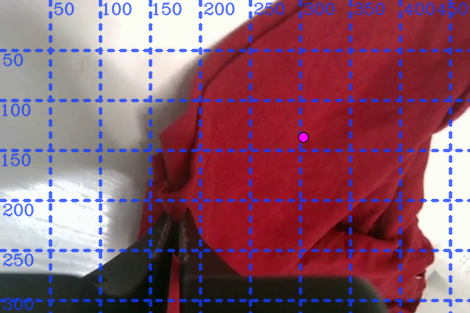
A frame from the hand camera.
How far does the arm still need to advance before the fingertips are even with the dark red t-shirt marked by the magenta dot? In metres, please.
0.057
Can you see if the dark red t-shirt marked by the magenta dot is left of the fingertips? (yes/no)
No.
